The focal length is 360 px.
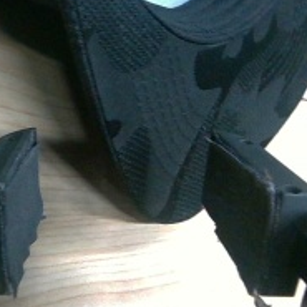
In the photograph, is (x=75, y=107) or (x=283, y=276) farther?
(x=75, y=107)

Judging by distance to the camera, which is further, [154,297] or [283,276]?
[154,297]

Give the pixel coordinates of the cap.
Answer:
(203, 72)

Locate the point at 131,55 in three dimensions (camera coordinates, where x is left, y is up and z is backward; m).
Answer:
(0.006, 0.027, -0.099)

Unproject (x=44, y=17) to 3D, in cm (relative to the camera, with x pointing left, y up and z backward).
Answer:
(5.2, 6.5, -16.3)

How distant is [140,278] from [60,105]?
0.075 m

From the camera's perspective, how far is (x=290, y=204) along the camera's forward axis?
78 mm

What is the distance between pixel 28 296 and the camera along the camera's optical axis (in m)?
0.106

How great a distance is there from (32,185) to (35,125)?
54 mm

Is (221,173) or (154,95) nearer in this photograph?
(221,173)

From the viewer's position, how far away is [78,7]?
0.087 metres

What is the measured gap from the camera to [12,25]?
15.0cm

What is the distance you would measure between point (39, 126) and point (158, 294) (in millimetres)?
77

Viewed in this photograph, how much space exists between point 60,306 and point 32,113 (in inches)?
2.79

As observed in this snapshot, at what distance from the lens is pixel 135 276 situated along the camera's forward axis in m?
0.131

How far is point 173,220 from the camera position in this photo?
14.5cm

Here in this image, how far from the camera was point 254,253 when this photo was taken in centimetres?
8.4

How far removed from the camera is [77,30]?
8.8cm
